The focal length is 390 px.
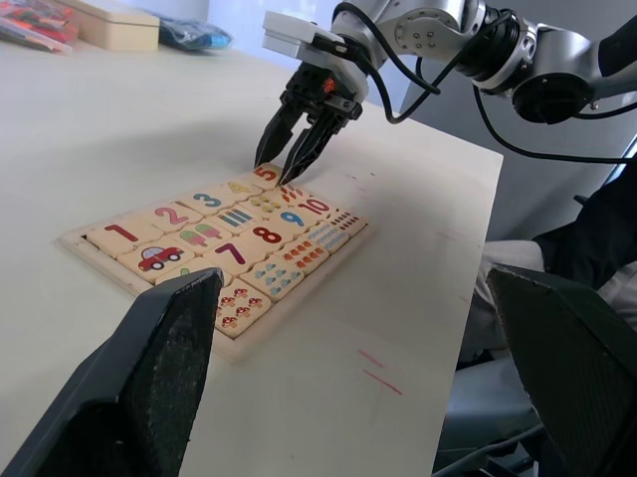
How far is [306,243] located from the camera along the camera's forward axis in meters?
0.28

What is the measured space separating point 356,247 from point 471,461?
321mm

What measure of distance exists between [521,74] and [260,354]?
34.5 cm

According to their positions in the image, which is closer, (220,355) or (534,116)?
(220,355)

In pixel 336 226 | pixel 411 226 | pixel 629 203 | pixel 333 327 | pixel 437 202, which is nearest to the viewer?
pixel 333 327

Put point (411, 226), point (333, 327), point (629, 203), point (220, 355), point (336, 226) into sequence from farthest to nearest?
point (629, 203)
point (411, 226)
point (336, 226)
point (333, 327)
point (220, 355)

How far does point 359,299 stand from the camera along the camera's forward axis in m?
0.25

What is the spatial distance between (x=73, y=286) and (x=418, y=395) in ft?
0.59

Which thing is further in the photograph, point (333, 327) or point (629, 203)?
point (629, 203)

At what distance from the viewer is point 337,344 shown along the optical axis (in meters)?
0.21

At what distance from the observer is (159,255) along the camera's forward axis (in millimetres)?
224

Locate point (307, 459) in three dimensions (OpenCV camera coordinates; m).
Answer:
(-0.004, 0.087, 0.153)

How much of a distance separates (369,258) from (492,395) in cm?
26.2

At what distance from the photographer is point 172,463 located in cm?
7.0

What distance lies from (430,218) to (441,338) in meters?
0.18

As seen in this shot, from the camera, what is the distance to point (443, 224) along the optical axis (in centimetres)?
39.4

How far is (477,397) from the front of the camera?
441 millimetres

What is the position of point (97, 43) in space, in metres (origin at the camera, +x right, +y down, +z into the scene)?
(-0.339, -0.303, 0.599)

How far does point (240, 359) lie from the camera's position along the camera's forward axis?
0.18 meters

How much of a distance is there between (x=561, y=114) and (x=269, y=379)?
364 mm

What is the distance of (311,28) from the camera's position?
0.950 feet

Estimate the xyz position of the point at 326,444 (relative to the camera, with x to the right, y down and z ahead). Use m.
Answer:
(0.004, 0.085, 0.161)

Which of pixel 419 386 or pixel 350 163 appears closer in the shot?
pixel 419 386
